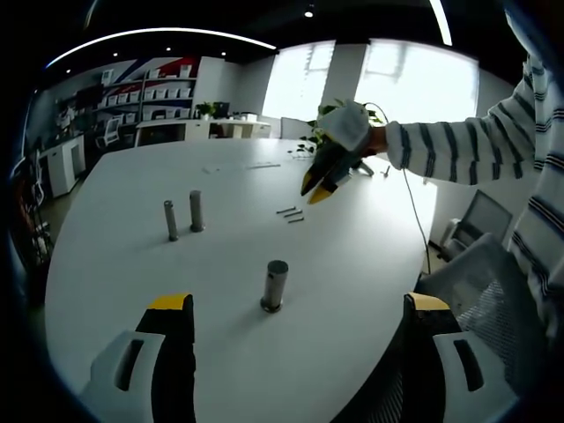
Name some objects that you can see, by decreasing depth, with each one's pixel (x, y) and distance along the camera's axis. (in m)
1. white storage bin: [160, 93]; 2.932 m
2. green potted plant: [206, 110]; 2.552 m
3. white desk: [189, 129]; 2.229 m
4. green potted plant: [318, 138]; 0.888 m
5. metal cylinder: [197, 226]; 0.272 m
6. metal cylinder: [173, 233]; 0.236 m
7. white desk: [297, 303]; 0.206 m
8. metal cylinder: [270, 301]; 0.182 m

